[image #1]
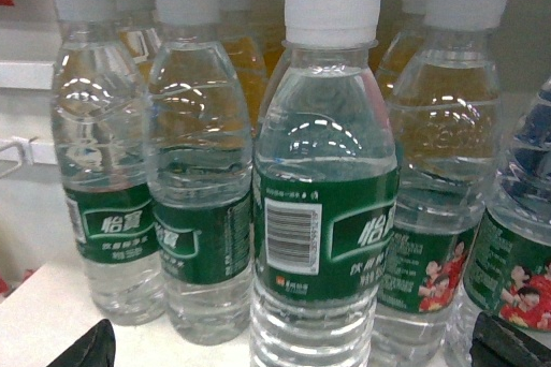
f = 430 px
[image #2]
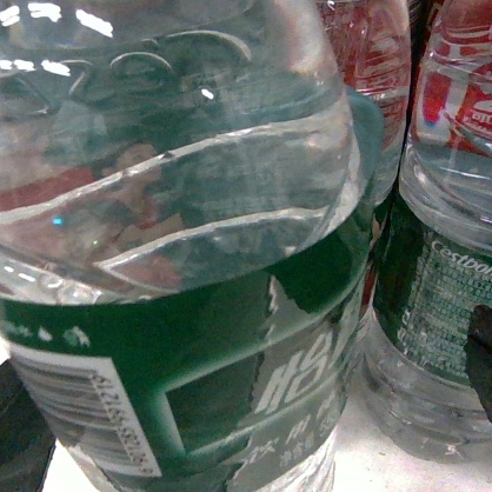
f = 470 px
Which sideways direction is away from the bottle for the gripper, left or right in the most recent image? left
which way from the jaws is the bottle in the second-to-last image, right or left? left
